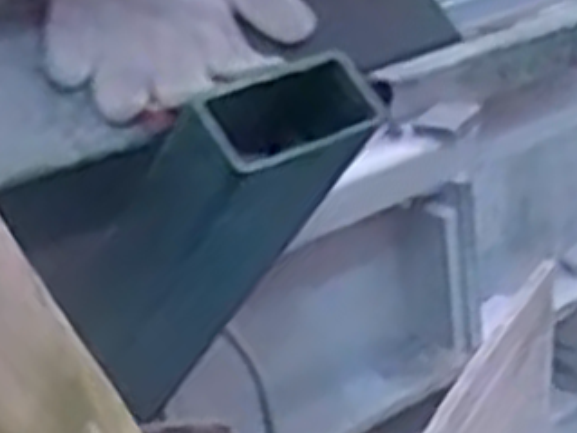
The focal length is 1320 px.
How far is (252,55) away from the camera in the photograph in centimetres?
74.7

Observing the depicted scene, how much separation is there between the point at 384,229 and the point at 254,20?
82.6cm

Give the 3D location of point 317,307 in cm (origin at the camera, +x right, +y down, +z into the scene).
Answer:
(3.6, 11.0, 161.8)

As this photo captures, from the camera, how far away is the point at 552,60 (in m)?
1.640

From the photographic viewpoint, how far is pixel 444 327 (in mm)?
1525

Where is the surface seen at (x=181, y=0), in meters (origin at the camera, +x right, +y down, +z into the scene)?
(-0.057, -0.117, 0.743)

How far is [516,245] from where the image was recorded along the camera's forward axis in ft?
5.613

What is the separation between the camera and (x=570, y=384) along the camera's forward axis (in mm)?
1767

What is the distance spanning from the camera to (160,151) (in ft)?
2.285

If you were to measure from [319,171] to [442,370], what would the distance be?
0.777m

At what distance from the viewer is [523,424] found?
1.388m

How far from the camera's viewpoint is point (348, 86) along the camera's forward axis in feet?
2.376

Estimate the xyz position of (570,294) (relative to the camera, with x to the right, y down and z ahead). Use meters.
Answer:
(0.382, 0.105, 1.764)

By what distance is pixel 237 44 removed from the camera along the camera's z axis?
29.45 inches
